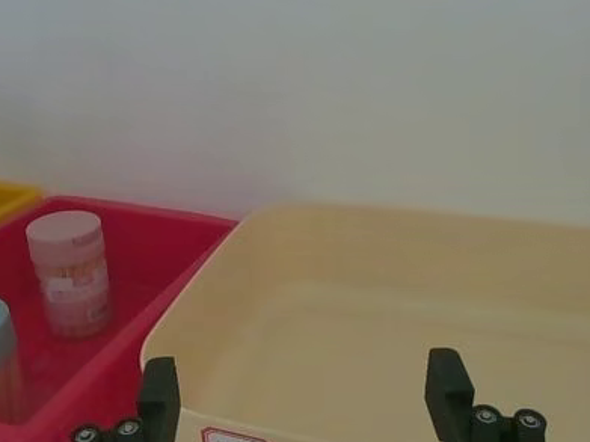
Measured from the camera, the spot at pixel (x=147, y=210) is 18.2 in away.
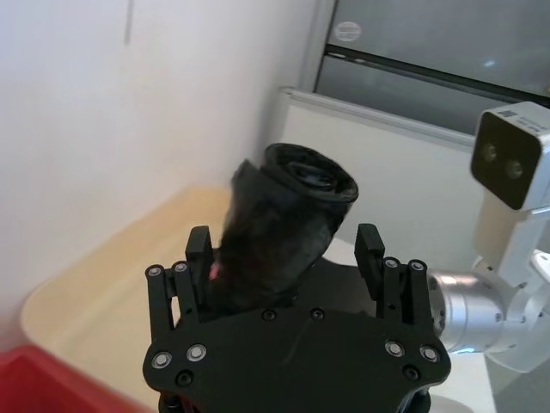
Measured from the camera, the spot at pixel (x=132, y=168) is 17.1 in away.
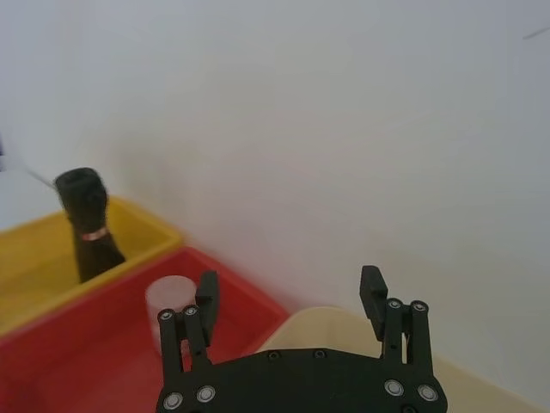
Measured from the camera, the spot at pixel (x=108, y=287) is 14.2 in away.
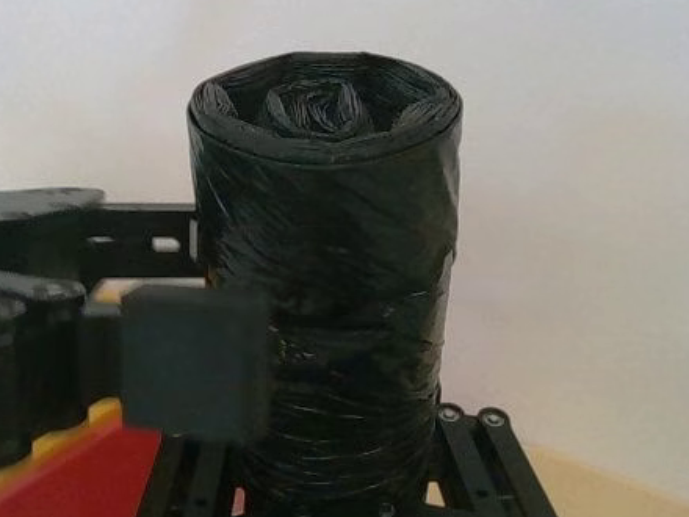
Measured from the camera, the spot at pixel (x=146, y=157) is 17.6 in away.
